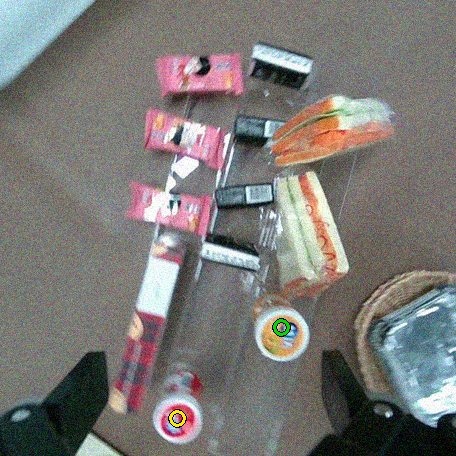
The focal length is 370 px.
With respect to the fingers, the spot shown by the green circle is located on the right.
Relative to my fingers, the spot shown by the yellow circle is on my left.
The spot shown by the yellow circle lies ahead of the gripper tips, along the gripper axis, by 0.259 m.
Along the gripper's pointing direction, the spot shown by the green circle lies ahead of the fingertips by 0.213 m.
